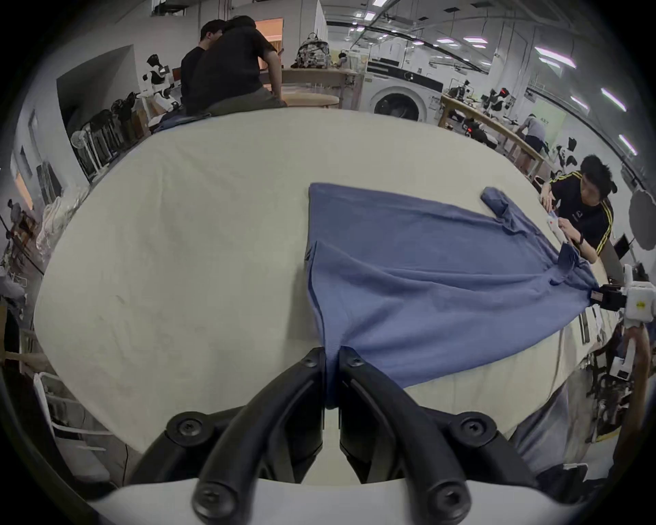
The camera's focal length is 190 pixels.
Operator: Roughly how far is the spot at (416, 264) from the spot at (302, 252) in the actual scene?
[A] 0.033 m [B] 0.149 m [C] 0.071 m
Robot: [B]
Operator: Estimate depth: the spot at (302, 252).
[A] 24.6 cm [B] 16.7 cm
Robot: [A]
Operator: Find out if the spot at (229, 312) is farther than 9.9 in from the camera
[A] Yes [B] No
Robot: [B]
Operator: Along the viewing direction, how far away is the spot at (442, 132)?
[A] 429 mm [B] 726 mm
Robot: [B]
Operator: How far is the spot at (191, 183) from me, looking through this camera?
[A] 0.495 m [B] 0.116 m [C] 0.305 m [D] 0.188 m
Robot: [C]
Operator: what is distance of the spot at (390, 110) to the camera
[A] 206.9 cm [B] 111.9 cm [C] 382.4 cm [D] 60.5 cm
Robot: [B]
